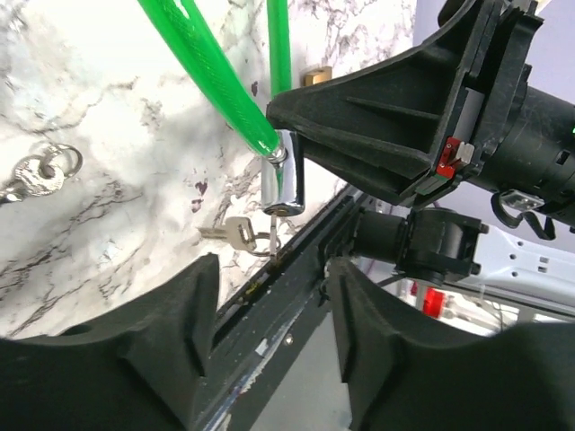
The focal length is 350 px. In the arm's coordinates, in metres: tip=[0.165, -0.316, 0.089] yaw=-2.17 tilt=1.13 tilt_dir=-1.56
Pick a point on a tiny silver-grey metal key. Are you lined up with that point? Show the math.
Tiny silver-grey metal key: at (236, 231)
Where the gripper would land, going straight down: (148, 231)
Gap right in the image ~ 0.055 m
Gap up in the image ~ -0.015 m
Image right, in the arm's axes = (cos(yaw), sin(yaw)) = (cos(-2.17), sin(-2.17)) = (-0.564, -0.826)
Image up, in the arm's axes = (-sin(yaw), cos(yaw)) = (0.826, -0.564)
Move = gap right * image right + gap up * image up = 0.055 * (-0.564, -0.826) + (-0.015) * (0.826, -0.564) = (-0.043, -0.037) m
Target = tip + move = (0.165, -0.316) + (-0.043, -0.037) = (0.122, -0.353) m
Distance to move = sqrt((-0.043)**2 + (-0.037)**2) = 0.057 m
Lined up (within 0.02 m)? 0.057 >= 0.02, so no
